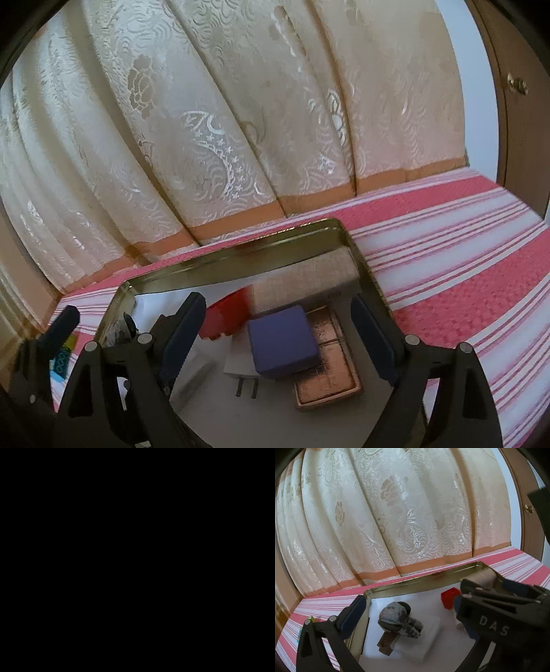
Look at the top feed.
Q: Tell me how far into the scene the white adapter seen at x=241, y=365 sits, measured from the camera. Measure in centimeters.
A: 13.1
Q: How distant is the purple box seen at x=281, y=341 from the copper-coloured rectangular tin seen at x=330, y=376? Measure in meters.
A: 0.039
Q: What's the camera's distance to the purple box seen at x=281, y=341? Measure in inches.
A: 4.6
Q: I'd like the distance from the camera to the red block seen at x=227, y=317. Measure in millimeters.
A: 157
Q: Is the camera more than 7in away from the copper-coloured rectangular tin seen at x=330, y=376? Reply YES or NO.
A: NO
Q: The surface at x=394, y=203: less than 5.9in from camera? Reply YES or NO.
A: NO
